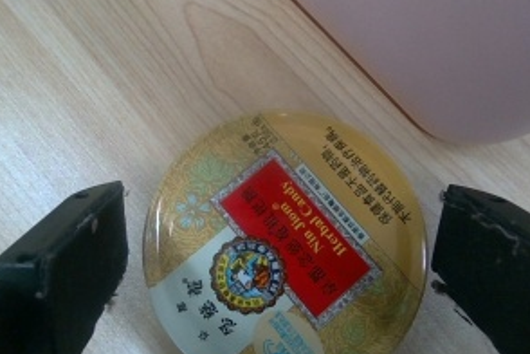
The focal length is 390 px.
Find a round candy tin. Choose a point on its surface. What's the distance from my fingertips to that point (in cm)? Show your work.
Where the fingertips would meet: at (271, 210), depth ≈ 11.2 cm
Round candy tin: at (285, 270), depth ≈ 9.5 cm
Ahead = object depth - fingertip depth = 9.5 - 11.2 = -1.7 cm
Right of the fingertips ≈ 0.2 cm
Down from the fingertips ≈ 1.3 cm
Distance = √(ahead² + right² + down²) = √((-1.7)² + 0.2² + 1.3²) = 2.1 cm
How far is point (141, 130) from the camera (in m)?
0.127
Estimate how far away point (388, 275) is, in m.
0.094
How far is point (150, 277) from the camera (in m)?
0.097
